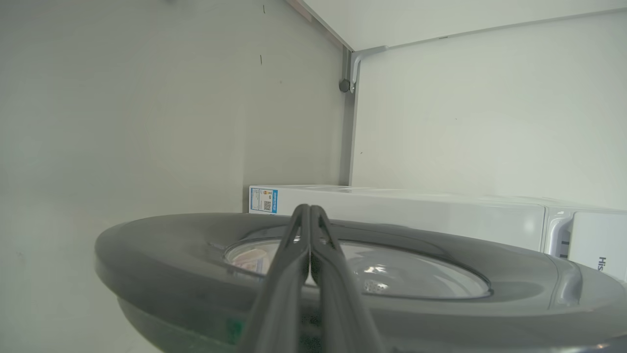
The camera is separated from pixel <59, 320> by 341mm.
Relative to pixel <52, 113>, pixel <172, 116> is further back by 147mm.
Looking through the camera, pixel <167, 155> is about 461mm away.
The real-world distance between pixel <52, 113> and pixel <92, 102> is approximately 54mm.
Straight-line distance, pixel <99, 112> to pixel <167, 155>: 126mm.
